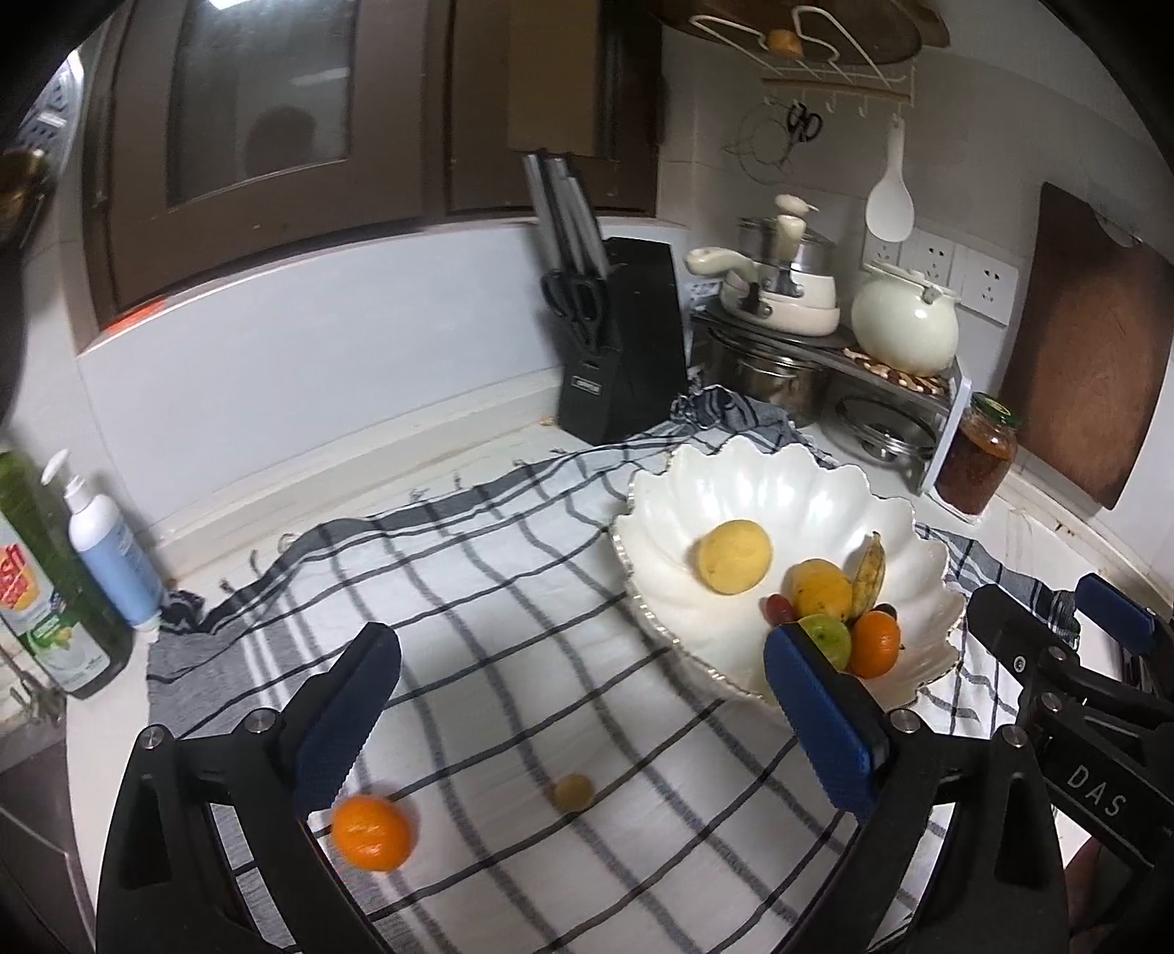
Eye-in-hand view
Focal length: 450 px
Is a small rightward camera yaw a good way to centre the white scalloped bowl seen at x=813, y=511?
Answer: yes
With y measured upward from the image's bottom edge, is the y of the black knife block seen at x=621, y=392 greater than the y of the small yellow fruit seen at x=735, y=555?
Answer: yes
